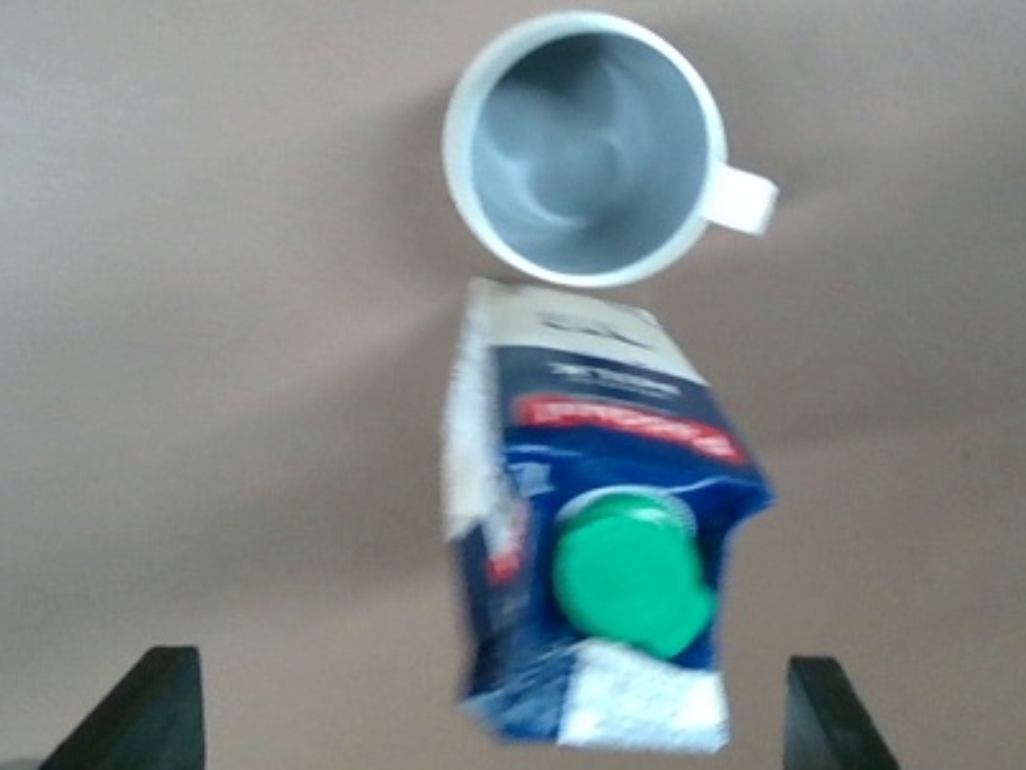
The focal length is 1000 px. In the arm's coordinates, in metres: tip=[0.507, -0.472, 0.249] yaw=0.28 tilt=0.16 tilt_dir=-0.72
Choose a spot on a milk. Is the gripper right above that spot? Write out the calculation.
Milk: at (605, 502)
Spot straight below the gripper: (487, 521)
Gap right in the image ≈ 0.027 m
Gap up in the image ≈ 0.008 m
Image right, in the arm's axes = (cos(yaw), sin(yaw)) = (cos(0.28), sin(0.28)) = (0.961, 0.276)
Image up, in the arm's axes = (-sin(yaw), cos(yaw)) = (-0.276, 0.961)
Move = gap right × image right + gap up × image up = 0.027 × (0.961, 0.276) + 0.008 × (-0.276, 0.961) = (0.024, 0.015) m
Goal = tip + move = (0.507, -0.472) + (0.024, 0.015) = (0.531, -0.457) m
Distance to move = √(0.024² + 0.015²) = 0.028 m
Lined up (within 0.02 m)? 0.028 ≥ 0.02, so no
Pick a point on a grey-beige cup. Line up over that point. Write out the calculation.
Grey-beige cup: at (582, 152)
Spot straight below the gripper: (487, 521)
Gap right in the image ≈ 0.043 m
Gap up in the image ≈ 0.080 m
Image right, in the arm's axes = (cos(yaw), sin(yaw)) = (cos(0.28), sin(0.28)) = (0.961, 0.276)
Image up, in the arm's axes = (-sin(yaw), cos(yaw)) = (-0.276, 0.961)
Move = gap right × image right + gap up × image up = 0.043 × (0.961, 0.276) + 0.080 × (-0.276, 0.961) = (0.019, 0.089) m
Goal = tip + move = (0.507, -0.472) + (0.019, 0.089) = (0.526, -0.383) m
Distance to move = √(0.019² + 0.089²) = 0.091 m
Lined up before moving (within 0.02 m)? 0.091 ≥ 0.02, so no
